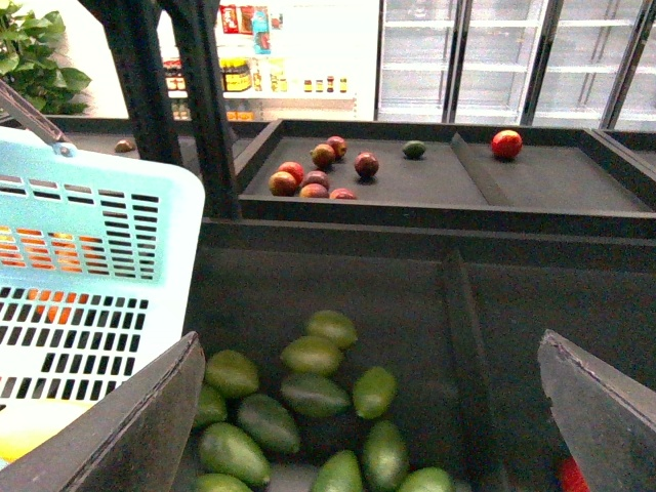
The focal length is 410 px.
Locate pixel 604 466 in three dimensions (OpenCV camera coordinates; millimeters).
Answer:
(54, 42, 79)

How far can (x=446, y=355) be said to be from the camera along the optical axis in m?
0.679

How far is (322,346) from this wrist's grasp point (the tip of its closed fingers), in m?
0.532

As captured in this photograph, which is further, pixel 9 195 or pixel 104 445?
pixel 9 195

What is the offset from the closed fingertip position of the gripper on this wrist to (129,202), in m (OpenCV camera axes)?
(-0.210, -0.072, 0.312)

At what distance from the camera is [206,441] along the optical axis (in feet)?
1.576

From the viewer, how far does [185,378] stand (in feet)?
0.291

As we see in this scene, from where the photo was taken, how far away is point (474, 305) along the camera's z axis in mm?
694

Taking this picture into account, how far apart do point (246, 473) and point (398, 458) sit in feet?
0.580

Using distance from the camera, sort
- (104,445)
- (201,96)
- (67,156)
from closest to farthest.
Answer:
1. (104,445)
2. (67,156)
3. (201,96)

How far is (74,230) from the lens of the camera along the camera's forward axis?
17.01 inches

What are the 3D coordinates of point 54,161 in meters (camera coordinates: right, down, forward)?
(-0.252, -0.083, 0.372)

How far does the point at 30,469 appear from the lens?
61mm

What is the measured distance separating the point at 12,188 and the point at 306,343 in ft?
1.324

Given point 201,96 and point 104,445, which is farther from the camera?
point 201,96

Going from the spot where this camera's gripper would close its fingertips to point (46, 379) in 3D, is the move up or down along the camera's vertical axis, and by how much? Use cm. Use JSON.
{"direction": "down", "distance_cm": 11.3}

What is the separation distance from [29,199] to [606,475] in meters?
0.484

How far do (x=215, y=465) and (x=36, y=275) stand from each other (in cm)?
30.4

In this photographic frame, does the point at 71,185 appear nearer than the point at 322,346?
Yes

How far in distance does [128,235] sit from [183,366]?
41.3 cm

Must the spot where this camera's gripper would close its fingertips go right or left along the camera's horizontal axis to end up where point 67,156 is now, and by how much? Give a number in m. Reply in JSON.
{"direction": "left", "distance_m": 0.249}

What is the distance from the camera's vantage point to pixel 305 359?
23.56 inches

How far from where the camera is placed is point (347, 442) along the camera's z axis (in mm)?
543

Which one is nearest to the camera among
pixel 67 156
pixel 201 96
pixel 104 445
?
pixel 104 445

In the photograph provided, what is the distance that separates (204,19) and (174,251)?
0.356 meters

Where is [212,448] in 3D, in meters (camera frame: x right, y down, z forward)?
(-0.135, 0.231, 0.474)

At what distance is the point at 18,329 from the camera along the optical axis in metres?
0.462
